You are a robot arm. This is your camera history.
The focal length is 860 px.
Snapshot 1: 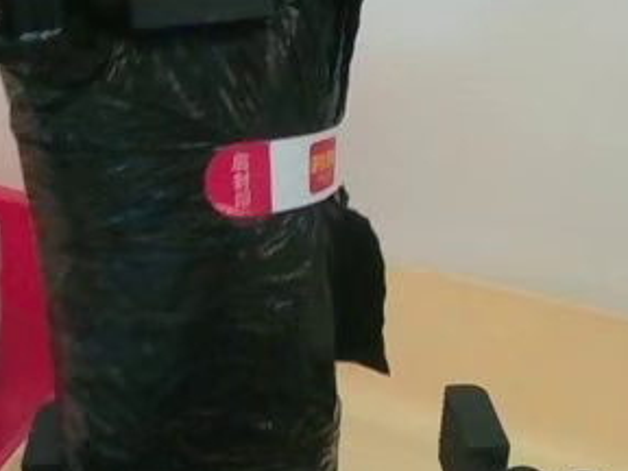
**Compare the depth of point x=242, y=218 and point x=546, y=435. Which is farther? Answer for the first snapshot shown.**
Point x=546, y=435

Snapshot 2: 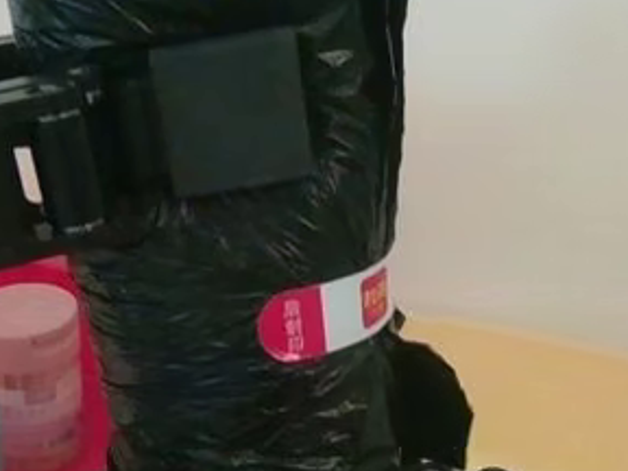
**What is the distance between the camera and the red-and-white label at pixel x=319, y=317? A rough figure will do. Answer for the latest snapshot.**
5 inches

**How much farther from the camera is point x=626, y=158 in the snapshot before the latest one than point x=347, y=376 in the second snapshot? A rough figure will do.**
13 inches

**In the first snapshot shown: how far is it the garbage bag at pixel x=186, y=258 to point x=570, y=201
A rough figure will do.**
15 inches

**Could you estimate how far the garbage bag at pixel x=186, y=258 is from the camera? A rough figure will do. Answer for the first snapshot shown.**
5 inches

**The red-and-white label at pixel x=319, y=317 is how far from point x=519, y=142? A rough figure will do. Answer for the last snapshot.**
14 inches

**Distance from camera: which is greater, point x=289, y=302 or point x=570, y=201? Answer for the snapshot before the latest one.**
Point x=570, y=201

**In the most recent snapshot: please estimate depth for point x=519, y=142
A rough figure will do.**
17 inches

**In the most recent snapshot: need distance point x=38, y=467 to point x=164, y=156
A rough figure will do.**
13 inches

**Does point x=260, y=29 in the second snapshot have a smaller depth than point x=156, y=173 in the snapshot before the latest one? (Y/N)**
Y

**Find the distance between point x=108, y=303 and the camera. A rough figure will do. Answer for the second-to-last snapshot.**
5 inches

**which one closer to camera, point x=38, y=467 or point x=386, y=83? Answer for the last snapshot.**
Point x=386, y=83

